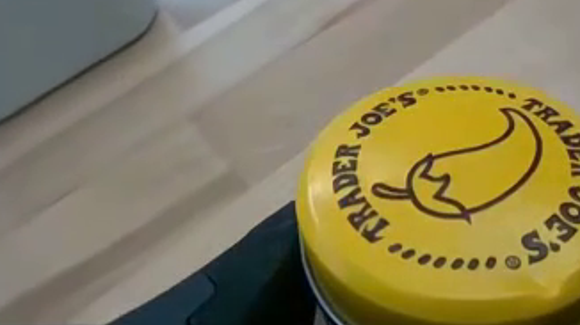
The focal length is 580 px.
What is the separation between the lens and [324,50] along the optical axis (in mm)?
261

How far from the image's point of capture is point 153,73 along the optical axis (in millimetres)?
270

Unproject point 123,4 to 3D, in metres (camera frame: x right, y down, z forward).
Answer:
(-0.074, -0.072, 0.272)

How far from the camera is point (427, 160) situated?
85 millimetres

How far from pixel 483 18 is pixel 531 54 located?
30mm

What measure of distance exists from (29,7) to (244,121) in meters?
0.097

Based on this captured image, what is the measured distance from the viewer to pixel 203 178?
0.767 ft

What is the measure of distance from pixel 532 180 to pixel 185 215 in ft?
0.542

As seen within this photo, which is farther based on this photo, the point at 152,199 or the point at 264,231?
the point at 152,199

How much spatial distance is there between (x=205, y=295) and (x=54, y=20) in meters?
0.219

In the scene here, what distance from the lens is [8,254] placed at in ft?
0.740

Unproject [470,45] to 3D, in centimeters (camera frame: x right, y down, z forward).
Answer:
(8.2, -5.3, 24.9)

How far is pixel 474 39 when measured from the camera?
0.250m

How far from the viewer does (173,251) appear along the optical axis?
219mm

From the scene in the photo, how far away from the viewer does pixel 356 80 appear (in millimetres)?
248

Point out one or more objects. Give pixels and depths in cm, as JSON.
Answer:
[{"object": "yellow-lidded jar", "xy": [465, 198], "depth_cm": 7.9}]

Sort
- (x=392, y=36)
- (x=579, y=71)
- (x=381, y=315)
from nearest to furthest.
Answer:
1. (x=381, y=315)
2. (x=579, y=71)
3. (x=392, y=36)

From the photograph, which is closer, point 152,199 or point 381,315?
point 381,315
